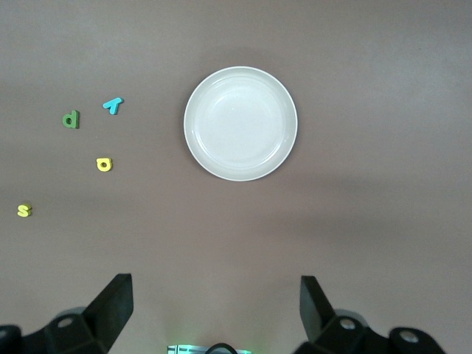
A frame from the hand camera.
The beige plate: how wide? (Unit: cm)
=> Around 19.8 cm, I'd say.
